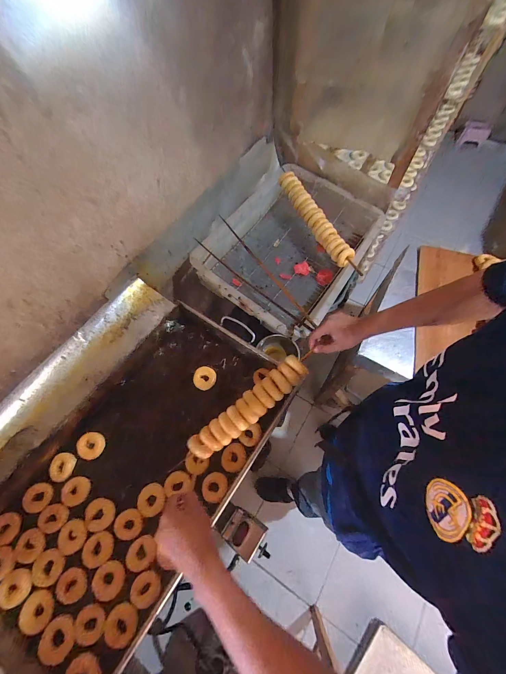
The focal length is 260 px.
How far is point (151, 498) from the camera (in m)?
0.667
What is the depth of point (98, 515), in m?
0.661
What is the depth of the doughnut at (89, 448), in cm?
74.6
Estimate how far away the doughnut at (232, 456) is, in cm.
71.3
